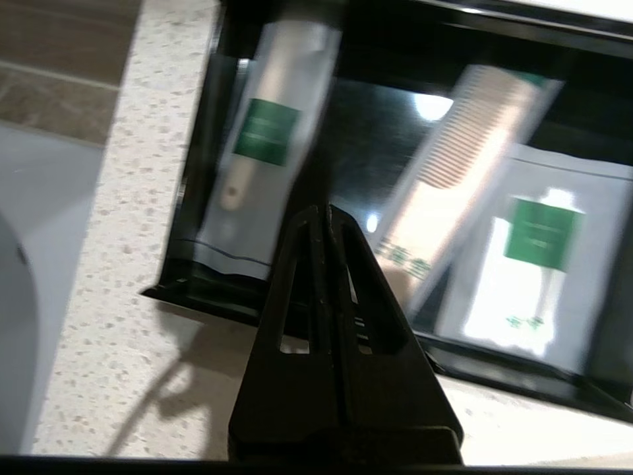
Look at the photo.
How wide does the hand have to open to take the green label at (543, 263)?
Close to 2.7 cm.
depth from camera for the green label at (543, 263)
19.8 cm.
